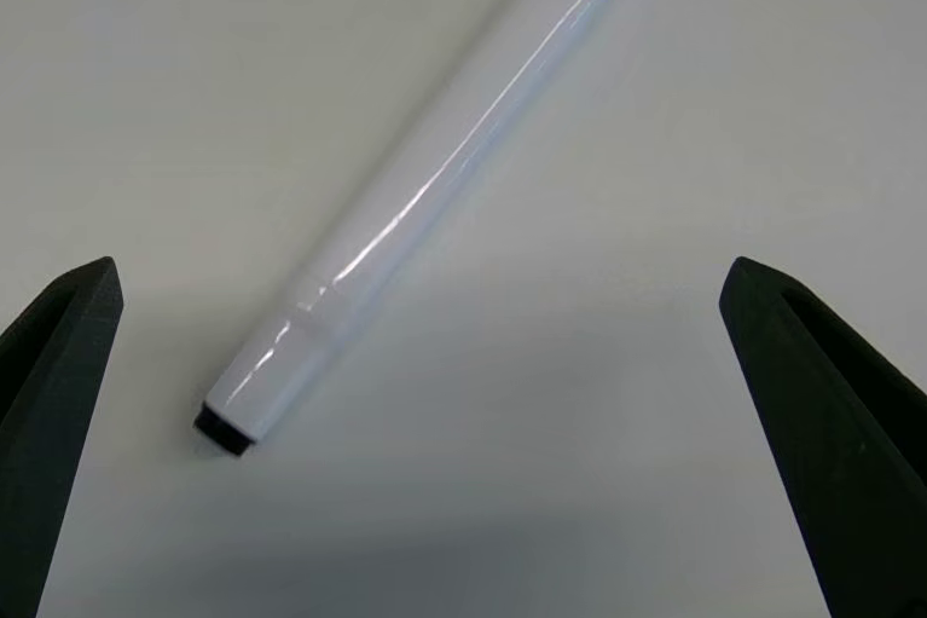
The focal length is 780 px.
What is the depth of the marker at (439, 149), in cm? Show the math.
True size: about 1.5 cm
Opposite edges: (411, 128), (471, 173)
Size in the image = sqrt((471 - 411)^2 + (173 - 128)^2) = 75 px
Depth = focal length * true size / size in the image = 780 * 1.5 / 75 = 15.6 cm
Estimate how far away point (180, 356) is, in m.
0.158
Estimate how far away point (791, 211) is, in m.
0.158
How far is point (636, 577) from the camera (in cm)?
15.3
